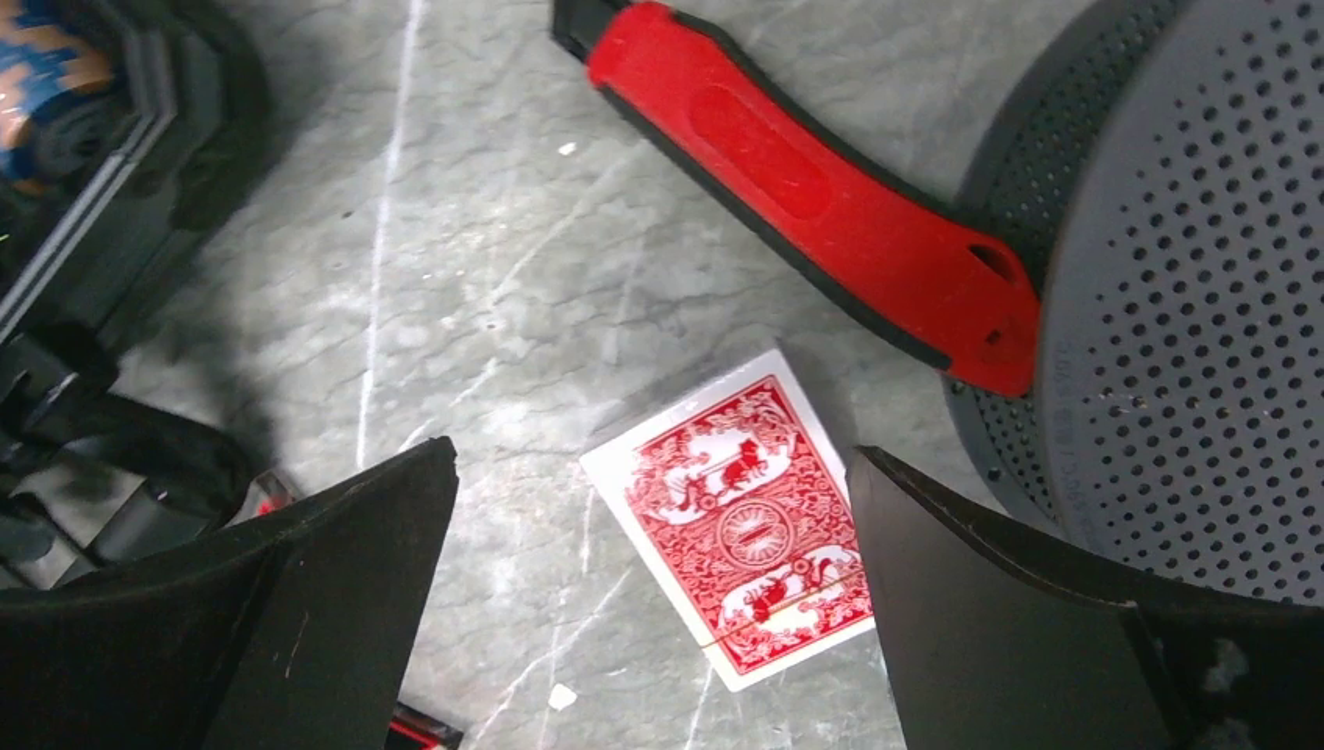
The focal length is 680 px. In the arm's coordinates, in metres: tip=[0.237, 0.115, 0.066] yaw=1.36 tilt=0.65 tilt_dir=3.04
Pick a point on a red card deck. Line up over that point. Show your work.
Red card deck: pixel (745, 536)
Spot straight below the gripper: (668, 402)
Gap right in the picture ~ 0.023 m
Gap up in the picture ~ -0.039 m
Picture right, in the arm's axes = (cos(yaw), sin(yaw)) = (cos(1.36), sin(1.36)) = (0.209, 0.978)
Picture up, in the arm's axes = (-sin(yaw), cos(yaw)) = (-0.978, 0.209)
Move = gap right * picture right + gap up * picture up = 0.023 * (0.209, 0.978) + (-0.039) * (-0.978, 0.209) = (0.043, 0.014) m
Goal = tip + move = (0.237, 0.115) + (0.043, 0.014) = (0.280, 0.129) m
Length of the move = sqrt(0.043**2 + 0.014**2) = 0.045 m
Already lined up (within 0.02 m)? 0.045 >= 0.02, so no
